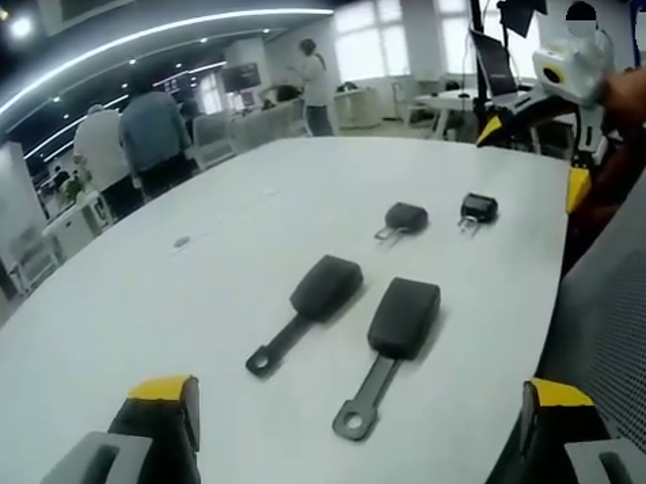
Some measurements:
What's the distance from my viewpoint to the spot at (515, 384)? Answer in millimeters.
About 176 millimeters.

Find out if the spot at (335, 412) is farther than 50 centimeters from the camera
No.

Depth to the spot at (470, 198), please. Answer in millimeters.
About 390 millimeters.

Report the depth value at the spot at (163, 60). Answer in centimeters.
About 403.0 centimeters.

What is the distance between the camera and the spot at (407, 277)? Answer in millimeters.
About 318 millimeters.

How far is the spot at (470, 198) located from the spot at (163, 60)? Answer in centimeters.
About 598.2 centimeters.

